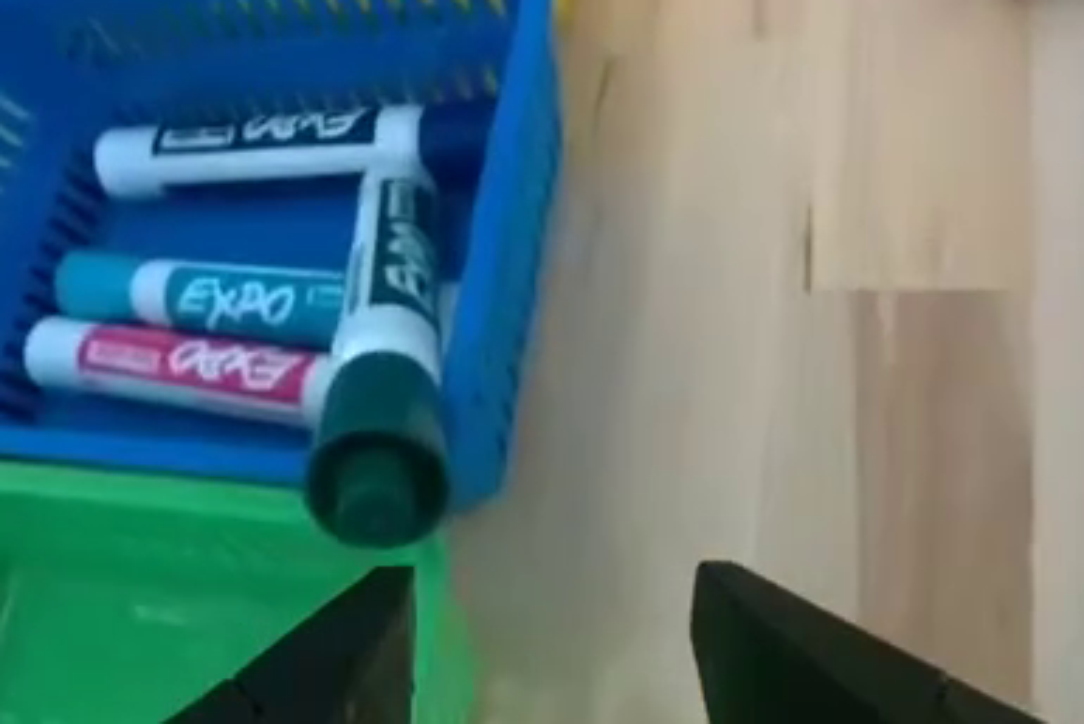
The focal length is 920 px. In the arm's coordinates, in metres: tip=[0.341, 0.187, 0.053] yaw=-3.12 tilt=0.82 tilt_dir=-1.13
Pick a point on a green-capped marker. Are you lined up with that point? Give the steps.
Green-capped marker: pixel (375, 483)
Spot straight below the gripper: (680, 679)
Gap right in the image: about -0.023 m
Gap up in the image: about 0.016 m
Image right, in the arm's axes = (cos(yaw), sin(yaw)) = (cos(-3.12), sin(-3.12)) = (-1.000, -0.022)
Image up, in the arm's axes = (-sin(yaw), cos(yaw)) = (0.022, -1.000)
Move = gap right * image right + gap up * image up = -0.023 * (-1.000, -0.022) + 0.016 * (0.022, -1.000) = (0.023, -0.015) m
New position = tip + move = (0.341, 0.187) + (0.023, -0.015) = (0.364, 0.172) m
Distance to move = sqrt(0.023^2 + (-0.015)^2) = 0.027 m
Lined up (within 0.02 m)? 0.027 >= 0.02, so no
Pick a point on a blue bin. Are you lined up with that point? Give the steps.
Blue bin: pixel (243, 23)
Spot straight below the gripper: (680, 679)
Gap right in the image: about -0.075 m
Gap up in the image: about 0.142 m
Image right, in the arm's axes = (cos(yaw), sin(yaw)) = (cos(-3.12), sin(-3.12)) = (-1.000, -0.022)
Image up, in the arm's axes = (-sin(yaw), cos(yaw)) = (0.022, -1.000)
Move = gap right * image right + gap up * image up = -0.075 * (-1.000, -0.022) + 0.142 * (0.022, -1.000) = (0.078, -0.140) m
New position = tip + move = (0.341, 0.187) + (0.078, -0.140) = (0.419, 0.047) m
Distance to move = sqrt(0.078^2 + (-0.140)^2) = 0.160 m
Lined up (within 0.02 m)? 0.160 >= 0.02, so no
